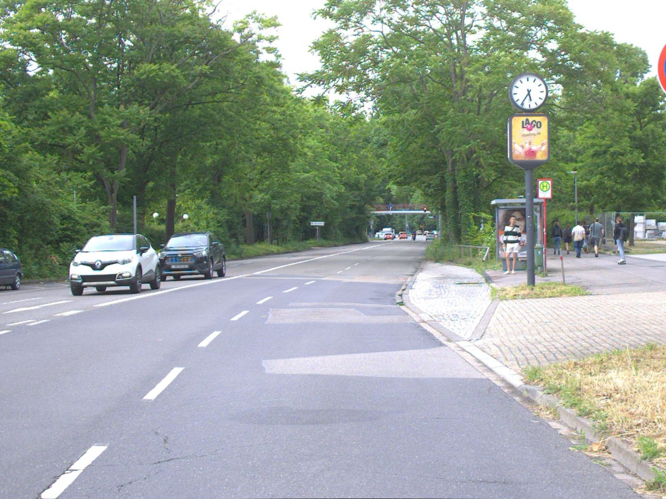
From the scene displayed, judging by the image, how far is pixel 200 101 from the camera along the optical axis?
70.3 metres

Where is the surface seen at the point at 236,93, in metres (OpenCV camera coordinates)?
(-4.90, -7.89, 72.42)

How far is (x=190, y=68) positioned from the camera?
213ft

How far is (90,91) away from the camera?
6624 centimetres

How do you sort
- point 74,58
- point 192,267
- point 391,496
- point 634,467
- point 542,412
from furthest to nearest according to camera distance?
point 74,58
point 192,267
point 542,412
point 634,467
point 391,496

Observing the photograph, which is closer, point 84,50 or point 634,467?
point 634,467

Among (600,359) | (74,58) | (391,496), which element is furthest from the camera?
(74,58)

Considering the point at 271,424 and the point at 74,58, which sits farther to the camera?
the point at 74,58

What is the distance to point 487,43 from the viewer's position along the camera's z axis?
78457 mm

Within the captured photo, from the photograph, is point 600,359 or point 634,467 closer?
point 634,467

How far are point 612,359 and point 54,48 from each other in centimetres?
4742

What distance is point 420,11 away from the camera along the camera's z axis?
69018 millimetres

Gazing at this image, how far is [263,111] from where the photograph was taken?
7654cm

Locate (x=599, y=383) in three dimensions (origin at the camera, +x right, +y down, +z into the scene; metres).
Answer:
(2.59, 1.30, 13.82)

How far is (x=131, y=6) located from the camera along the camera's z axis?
67.1 meters

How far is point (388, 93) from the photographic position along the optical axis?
71960mm

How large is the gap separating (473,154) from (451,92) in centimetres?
437

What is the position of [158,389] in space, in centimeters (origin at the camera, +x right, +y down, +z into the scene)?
(-180, 143, 1476)

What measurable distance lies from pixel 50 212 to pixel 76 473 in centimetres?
4446

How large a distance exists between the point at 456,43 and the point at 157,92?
1742 cm

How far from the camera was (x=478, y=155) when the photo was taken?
67.9 metres

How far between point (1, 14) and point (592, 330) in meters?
50.0

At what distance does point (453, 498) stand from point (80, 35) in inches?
2222
